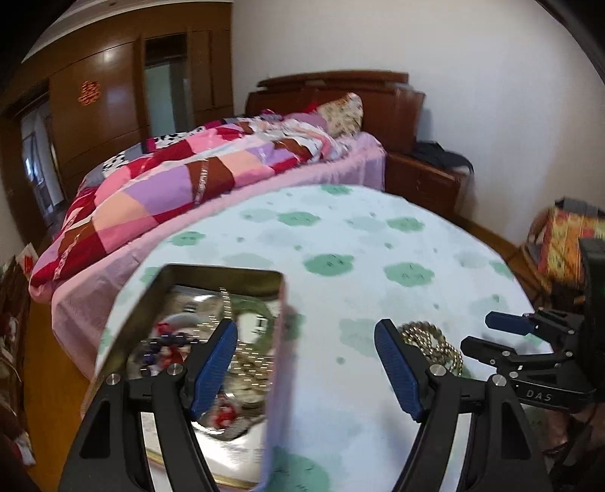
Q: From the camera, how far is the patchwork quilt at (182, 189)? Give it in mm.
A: 722 mm
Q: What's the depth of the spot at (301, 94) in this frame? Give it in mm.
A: 1765 mm
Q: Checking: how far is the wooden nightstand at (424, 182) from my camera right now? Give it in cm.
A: 125.1 cm
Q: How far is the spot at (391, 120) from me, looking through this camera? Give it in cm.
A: 130.8 cm
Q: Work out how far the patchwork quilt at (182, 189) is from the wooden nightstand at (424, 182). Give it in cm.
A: 131.2 cm
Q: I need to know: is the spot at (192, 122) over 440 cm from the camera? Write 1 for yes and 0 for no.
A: 0
